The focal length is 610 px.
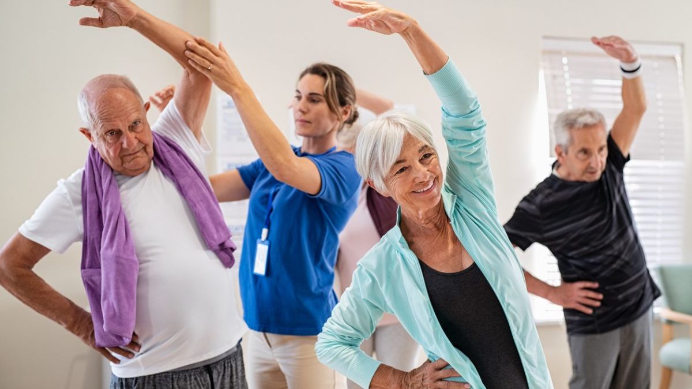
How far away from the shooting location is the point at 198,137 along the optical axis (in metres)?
2.08

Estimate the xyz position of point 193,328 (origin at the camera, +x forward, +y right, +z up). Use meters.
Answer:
(1.78, -0.45, -0.39)

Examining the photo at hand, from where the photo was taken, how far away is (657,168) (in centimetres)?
435

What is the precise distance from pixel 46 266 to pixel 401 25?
262 cm

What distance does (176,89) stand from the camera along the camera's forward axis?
2.04 m

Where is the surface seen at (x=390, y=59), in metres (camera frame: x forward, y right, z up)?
(3.82, 0.28, 0.85)

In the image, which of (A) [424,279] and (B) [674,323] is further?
(B) [674,323]

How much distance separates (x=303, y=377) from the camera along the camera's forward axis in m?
2.05

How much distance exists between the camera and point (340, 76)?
7.35 ft

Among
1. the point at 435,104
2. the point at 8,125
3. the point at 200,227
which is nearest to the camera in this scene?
the point at 200,227

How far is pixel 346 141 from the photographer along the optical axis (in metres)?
2.73

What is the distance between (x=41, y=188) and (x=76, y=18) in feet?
3.14

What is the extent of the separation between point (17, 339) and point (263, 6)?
7.50ft

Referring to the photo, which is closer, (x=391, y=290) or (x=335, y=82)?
(x=391, y=290)

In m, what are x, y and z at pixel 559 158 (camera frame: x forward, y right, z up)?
(2.86, 1.00, 0.17)

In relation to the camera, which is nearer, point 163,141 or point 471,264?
point 471,264

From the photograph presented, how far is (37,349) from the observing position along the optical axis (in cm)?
325

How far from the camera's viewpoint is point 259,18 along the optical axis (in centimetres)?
358

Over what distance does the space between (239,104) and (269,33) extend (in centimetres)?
189

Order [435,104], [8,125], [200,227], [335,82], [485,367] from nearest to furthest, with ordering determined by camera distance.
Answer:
[485,367] < [200,227] < [335,82] < [8,125] < [435,104]

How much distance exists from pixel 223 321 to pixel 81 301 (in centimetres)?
181

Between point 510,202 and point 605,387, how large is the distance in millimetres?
1520

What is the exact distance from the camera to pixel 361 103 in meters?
3.21
